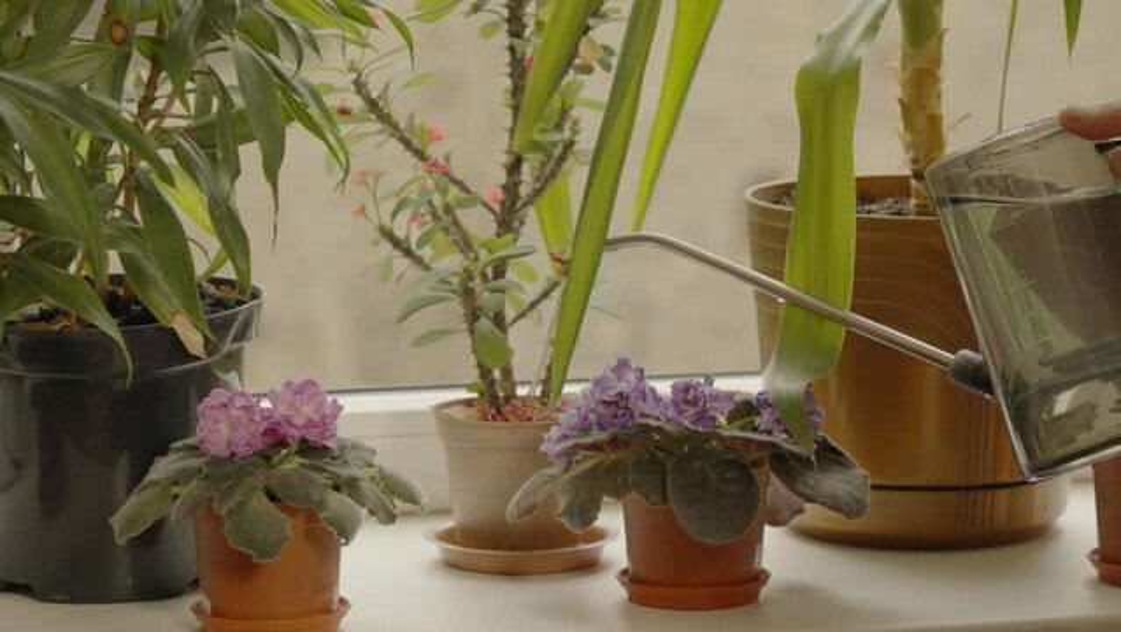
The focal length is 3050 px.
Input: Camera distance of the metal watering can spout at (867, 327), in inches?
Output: about 77.2 inches
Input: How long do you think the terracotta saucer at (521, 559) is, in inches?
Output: about 4.3 inches
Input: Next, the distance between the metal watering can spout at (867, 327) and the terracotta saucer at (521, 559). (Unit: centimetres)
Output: about 29.6 centimetres
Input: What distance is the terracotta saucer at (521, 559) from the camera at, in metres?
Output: about 2.074 metres
